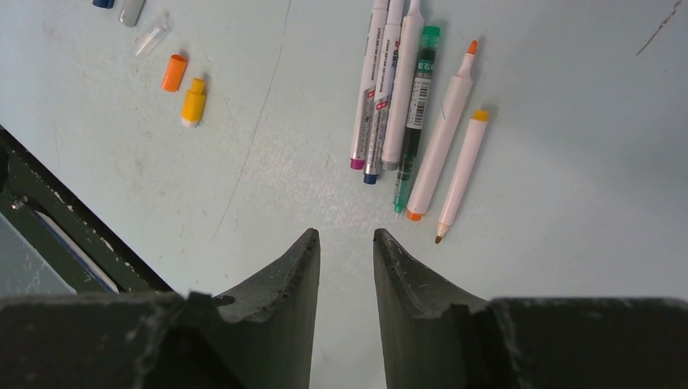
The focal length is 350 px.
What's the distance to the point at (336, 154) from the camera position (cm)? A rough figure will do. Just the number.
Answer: 25
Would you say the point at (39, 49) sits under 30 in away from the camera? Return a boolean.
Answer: true
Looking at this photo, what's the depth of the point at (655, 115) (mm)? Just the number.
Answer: 171
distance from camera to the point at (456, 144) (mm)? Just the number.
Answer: 215
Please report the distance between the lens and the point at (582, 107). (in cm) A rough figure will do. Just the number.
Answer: 18
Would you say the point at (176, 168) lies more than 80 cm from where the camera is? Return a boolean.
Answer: false
